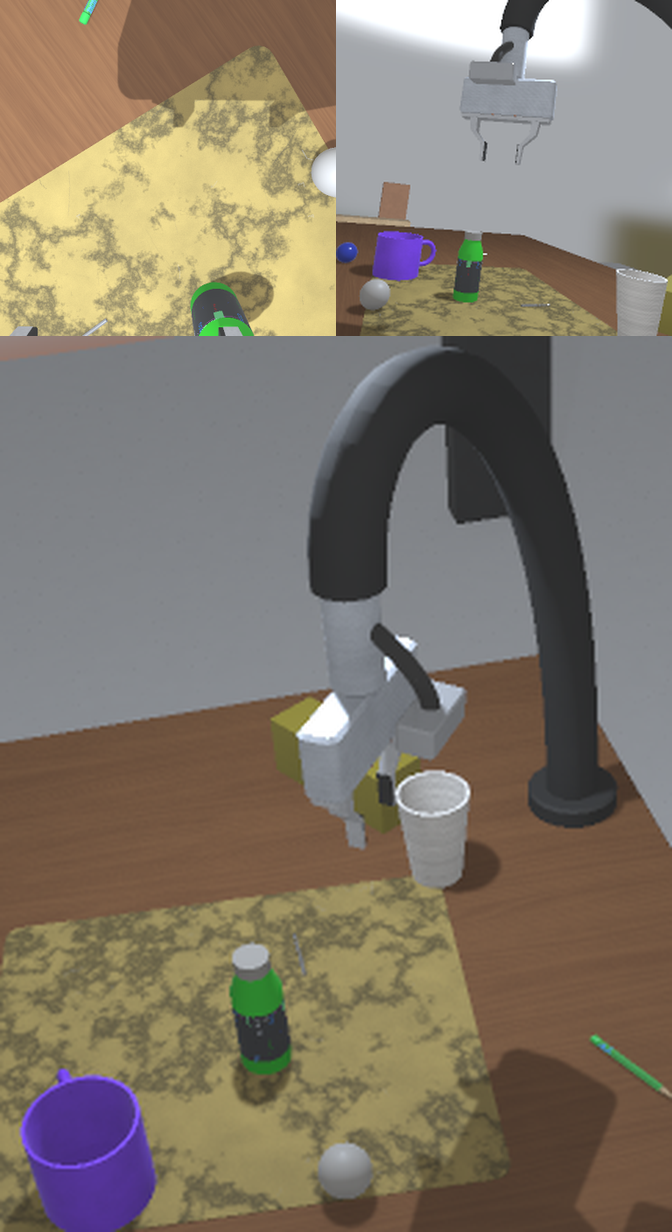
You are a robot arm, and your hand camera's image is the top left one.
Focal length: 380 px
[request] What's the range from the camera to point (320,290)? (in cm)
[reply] Its depth is about 34.3 centimetres.
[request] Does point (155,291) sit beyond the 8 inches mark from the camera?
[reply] Yes.
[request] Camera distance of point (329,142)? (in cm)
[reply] It's about 33.4 centimetres away.
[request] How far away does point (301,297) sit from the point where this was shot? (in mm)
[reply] About 343 millimetres.
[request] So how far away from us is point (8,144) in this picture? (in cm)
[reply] Roughly 33.2 centimetres.
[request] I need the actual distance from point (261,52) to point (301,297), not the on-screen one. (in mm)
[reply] approx 221 millimetres
